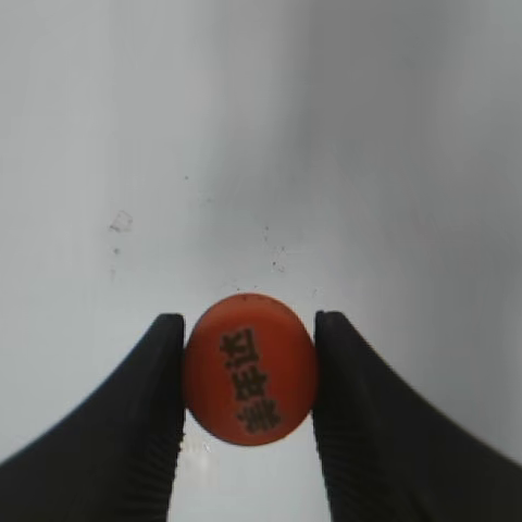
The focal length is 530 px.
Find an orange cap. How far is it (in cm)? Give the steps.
Pixel: (250, 358)
Opposite edges: (250, 294), (250, 445)
Apparent span = 445 - 294 = 151 px
Physical span: about 3.0 cm
Depth = focal length * physical span / apparent span = 530 * 3.0 / 151 = 10.5 cm
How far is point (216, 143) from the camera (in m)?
0.166
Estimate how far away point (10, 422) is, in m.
0.187
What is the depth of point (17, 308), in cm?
18.0
